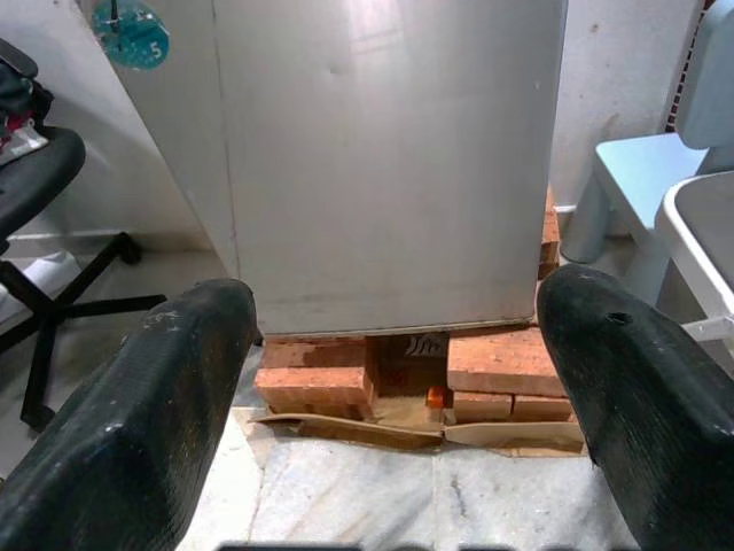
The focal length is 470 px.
1. Depth estimate for point [383, 444], please. Reply in plain English.
Roughly 85.6 cm from the viewpoint.
2. distance point [518, 325] and point [548, 413]
Reply in plain English.
Roughly 15.2 cm.
3. what depth is point [548, 413] at
Reply in plain English.
Depth: 74.5 cm.
4. How far into the scene is point [516, 507], counting from the camera? Reply in plain English.
Depth: 74.1 cm.
5. What's the range from the camera to point [518, 325]? Reply in plain English.
Point [518, 325] sits about 73.6 cm away.
6. Need to know the nearer one: point [623, 328] or point [526, 46]. Reply in plain English.
Point [623, 328], by the look of it.
7. How far does the camera sit from point [481, 405]? Reply in plain English.
I'd estimate 75.9 cm.
